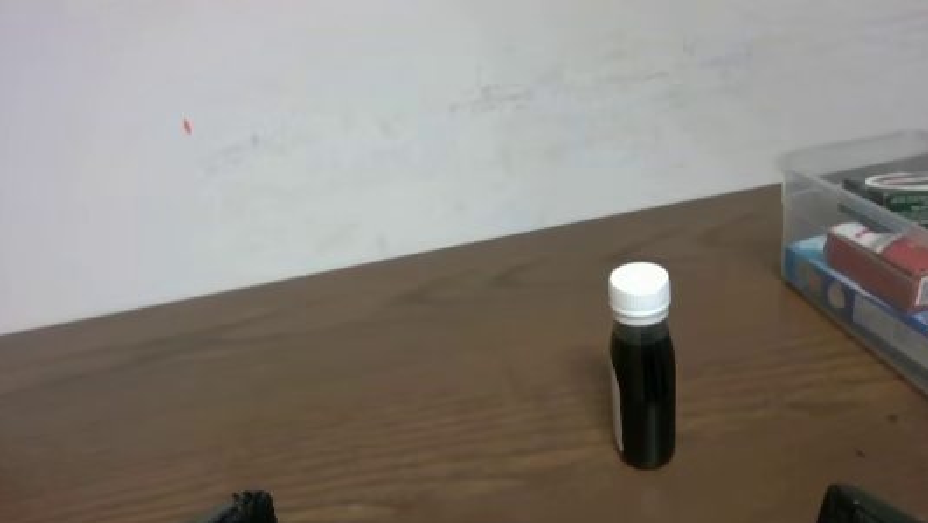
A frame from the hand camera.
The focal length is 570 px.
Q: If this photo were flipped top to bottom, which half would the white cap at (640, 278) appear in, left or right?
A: right
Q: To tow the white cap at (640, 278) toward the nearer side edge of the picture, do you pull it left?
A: no
